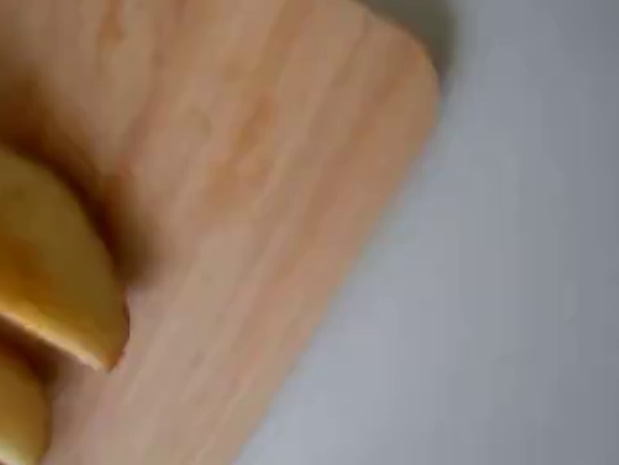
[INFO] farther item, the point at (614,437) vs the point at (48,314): point at (614,437)
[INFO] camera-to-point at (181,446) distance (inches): 7.3
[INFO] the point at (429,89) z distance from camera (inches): 6.3
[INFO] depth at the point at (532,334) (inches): 7.2
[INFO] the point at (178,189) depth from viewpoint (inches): 6.5
